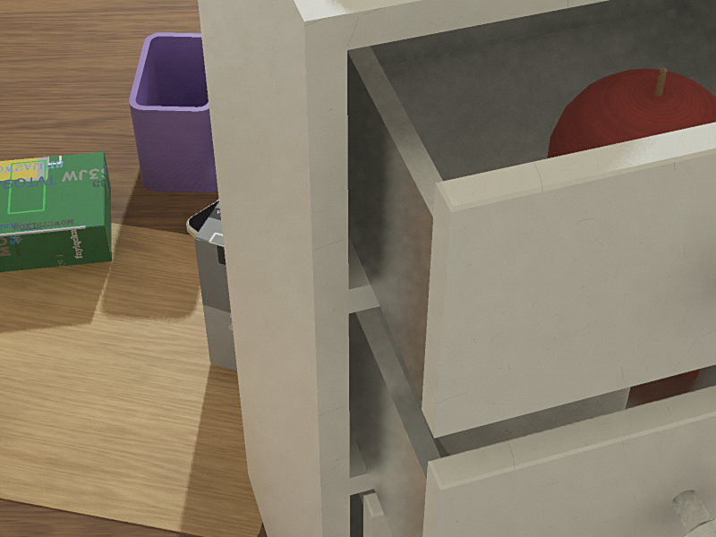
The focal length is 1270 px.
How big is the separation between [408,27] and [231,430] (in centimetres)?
53.1

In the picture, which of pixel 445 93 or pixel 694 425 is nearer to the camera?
pixel 694 425

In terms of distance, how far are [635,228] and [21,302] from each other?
0.68m

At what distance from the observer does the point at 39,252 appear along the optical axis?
0.96m

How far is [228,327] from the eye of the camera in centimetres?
87.3

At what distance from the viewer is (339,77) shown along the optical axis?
0.39 m

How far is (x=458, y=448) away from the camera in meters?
0.54

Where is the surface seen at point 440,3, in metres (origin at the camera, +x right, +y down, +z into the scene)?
(0.025, -0.079, 0.380)

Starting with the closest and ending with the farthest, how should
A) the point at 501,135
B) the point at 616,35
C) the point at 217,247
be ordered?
the point at 501,135 → the point at 616,35 → the point at 217,247

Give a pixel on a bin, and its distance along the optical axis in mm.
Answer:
(173, 130), 990 mm

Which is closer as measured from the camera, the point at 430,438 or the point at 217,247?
the point at 430,438

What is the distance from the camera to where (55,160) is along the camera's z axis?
1.00 metres

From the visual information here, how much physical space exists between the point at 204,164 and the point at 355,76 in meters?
0.61

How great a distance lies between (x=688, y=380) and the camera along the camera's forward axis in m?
0.58

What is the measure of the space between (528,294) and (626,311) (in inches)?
1.57

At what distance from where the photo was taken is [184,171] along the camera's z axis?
102.1 cm

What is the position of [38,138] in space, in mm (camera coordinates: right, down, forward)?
(-272, -111, 1084)

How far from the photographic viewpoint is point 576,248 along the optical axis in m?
0.36
